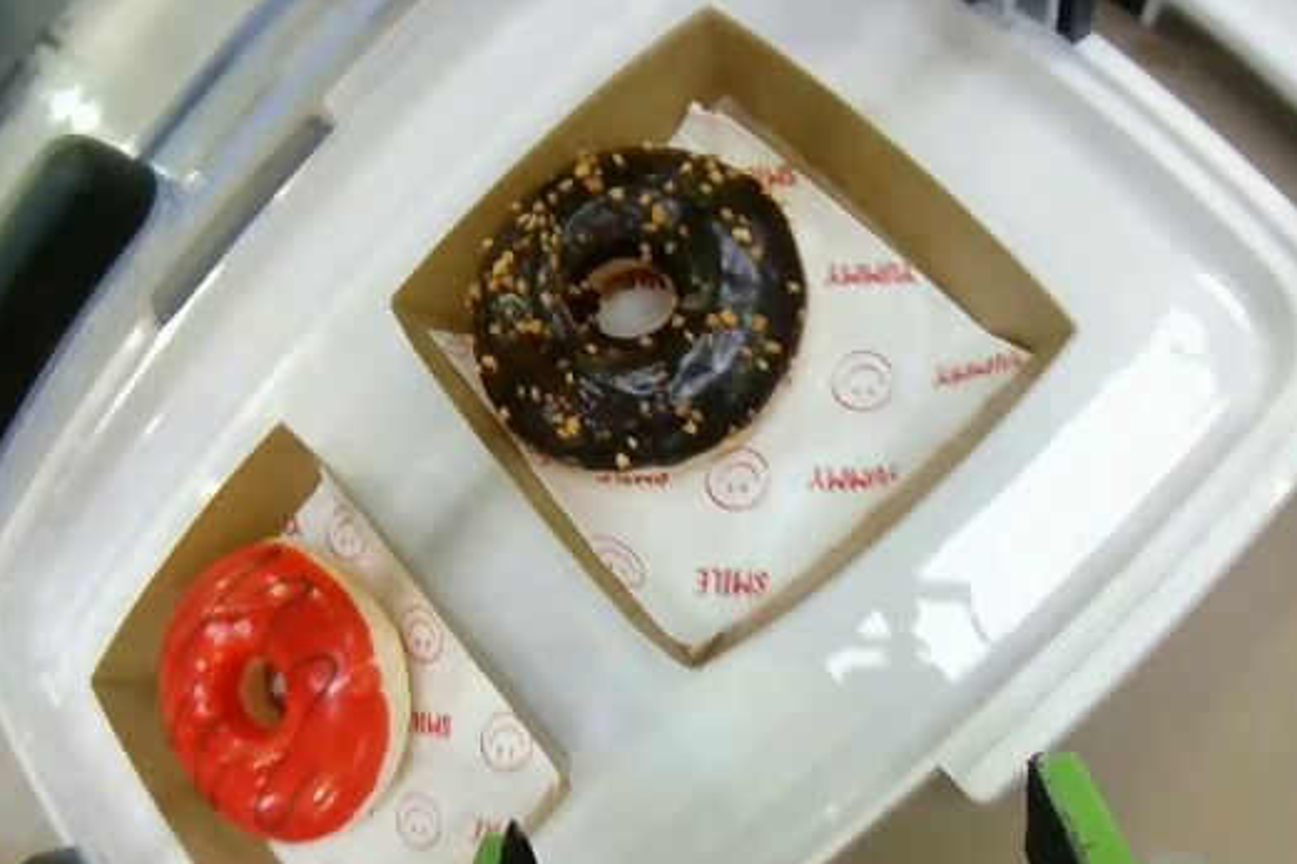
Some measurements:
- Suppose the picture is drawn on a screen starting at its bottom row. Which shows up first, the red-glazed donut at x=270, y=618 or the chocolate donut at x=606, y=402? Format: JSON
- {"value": "the red-glazed donut"}
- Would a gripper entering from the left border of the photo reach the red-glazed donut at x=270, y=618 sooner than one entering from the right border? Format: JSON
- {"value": "yes"}
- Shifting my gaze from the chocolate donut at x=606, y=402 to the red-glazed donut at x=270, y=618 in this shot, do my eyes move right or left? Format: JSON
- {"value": "left"}
